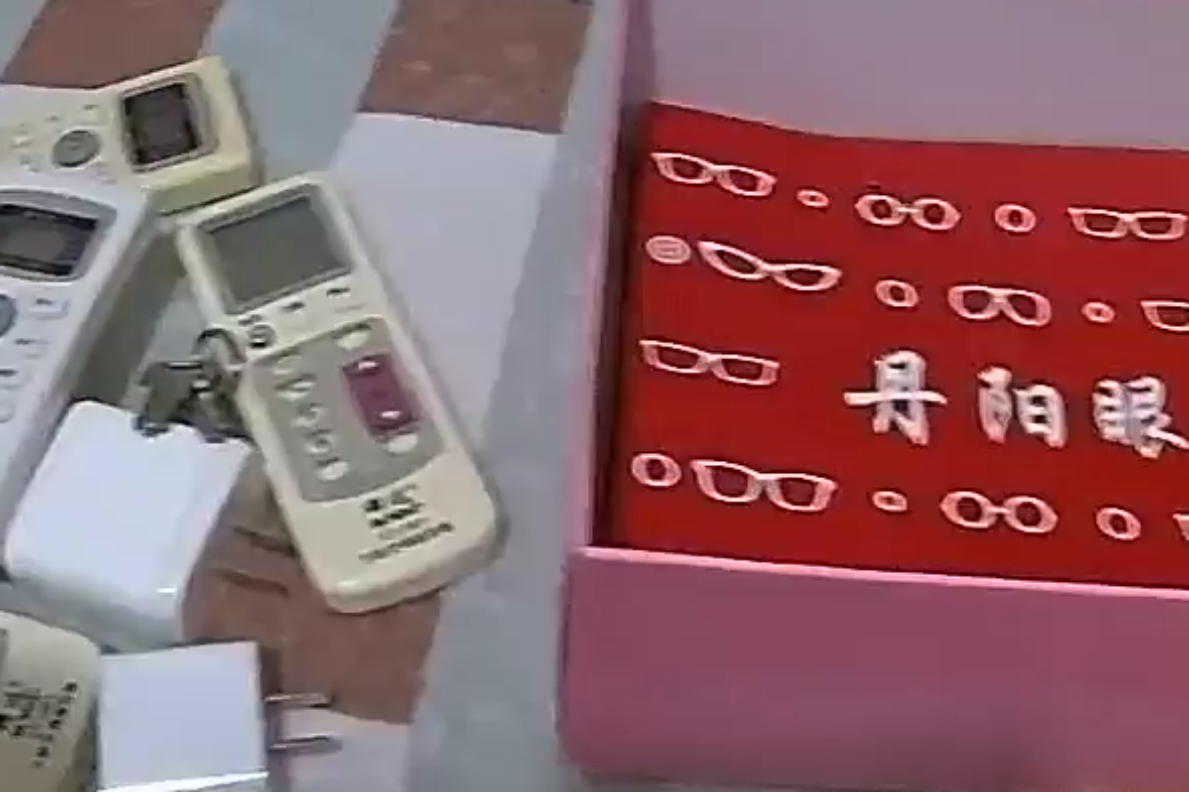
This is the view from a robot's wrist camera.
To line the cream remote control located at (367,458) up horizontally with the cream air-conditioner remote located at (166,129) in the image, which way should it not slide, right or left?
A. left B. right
B

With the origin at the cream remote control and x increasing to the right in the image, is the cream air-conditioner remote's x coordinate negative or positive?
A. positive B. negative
B

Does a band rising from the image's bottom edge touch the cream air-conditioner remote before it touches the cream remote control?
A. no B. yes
A

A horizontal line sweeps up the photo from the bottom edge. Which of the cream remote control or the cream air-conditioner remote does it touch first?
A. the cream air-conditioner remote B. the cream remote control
B

